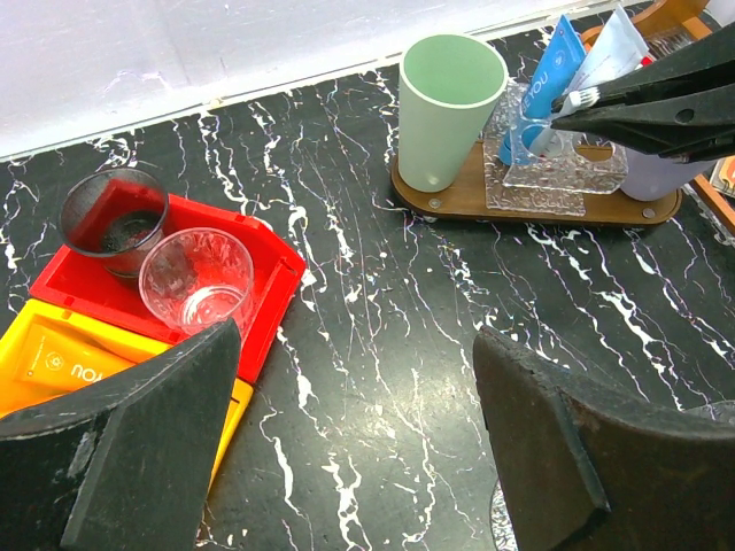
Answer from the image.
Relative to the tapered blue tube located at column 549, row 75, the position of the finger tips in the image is lower.
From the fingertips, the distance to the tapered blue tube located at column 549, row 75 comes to 0.335 meters.
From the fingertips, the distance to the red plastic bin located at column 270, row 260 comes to 0.271 meters.
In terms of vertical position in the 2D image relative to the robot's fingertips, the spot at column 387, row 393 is further down.
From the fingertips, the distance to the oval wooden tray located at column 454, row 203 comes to 0.334 meters.
